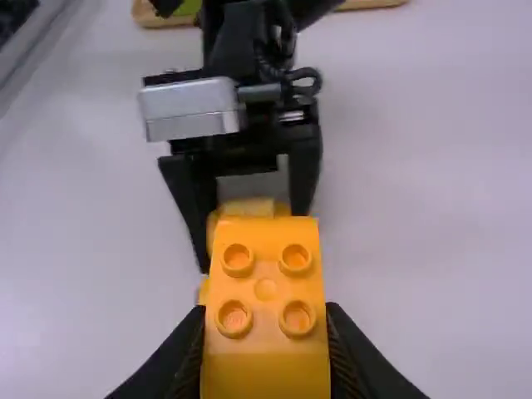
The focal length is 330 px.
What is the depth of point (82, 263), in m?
0.241
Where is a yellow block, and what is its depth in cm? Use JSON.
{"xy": [267, 348], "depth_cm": 8.0}
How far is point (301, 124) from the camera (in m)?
0.196
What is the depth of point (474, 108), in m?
0.303
